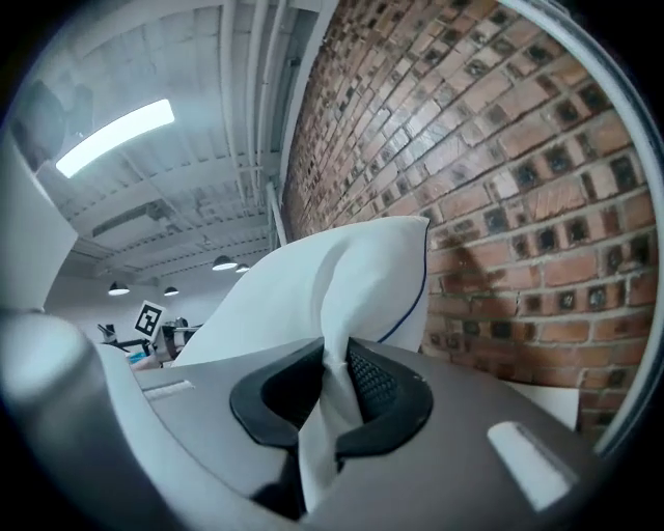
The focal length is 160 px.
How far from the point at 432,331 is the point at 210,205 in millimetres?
3286

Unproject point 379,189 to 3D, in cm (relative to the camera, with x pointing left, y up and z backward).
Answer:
(-15.8, 25.2, -50.9)

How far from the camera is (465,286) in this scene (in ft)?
1.046

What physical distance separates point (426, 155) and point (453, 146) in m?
0.075

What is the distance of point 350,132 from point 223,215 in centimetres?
350.9

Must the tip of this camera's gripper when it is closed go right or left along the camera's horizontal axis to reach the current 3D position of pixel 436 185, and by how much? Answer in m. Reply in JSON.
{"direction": "right", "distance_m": 0.261}

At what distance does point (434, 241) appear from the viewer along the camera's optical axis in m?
0.377

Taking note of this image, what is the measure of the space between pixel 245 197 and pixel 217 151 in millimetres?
777

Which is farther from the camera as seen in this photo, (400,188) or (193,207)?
(193,207)

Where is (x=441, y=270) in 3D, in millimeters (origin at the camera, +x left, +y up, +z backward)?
(-289, -24, -374)

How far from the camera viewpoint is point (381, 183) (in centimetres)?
49.1

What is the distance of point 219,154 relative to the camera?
153.9 centimetres

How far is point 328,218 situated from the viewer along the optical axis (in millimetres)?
933

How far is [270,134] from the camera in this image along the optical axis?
1.576 m

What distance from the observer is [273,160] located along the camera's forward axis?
1.892 metres

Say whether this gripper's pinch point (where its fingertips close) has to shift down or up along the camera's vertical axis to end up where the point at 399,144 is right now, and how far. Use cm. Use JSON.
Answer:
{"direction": "up", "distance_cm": 39.3}

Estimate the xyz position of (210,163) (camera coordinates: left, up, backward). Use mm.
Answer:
(1642, 1301, -1559)

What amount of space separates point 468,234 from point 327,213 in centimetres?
76.3

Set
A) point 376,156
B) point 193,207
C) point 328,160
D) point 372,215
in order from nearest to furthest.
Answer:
point 376,156
point 372,215
point 328,160
point 193,207

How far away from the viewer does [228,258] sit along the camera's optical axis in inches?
115.43

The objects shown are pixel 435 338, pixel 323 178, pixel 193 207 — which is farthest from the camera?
pixel 193 207

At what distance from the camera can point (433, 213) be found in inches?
14.14

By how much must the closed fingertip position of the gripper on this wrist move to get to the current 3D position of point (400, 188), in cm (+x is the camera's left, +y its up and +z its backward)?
(-20.9, 27.4, -32.2)

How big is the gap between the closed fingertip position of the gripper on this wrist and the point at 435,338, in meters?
0.496

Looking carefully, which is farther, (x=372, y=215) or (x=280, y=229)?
(x=280, y=229)

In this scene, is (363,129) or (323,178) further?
(323,178)

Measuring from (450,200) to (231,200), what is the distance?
310.3 centimetres
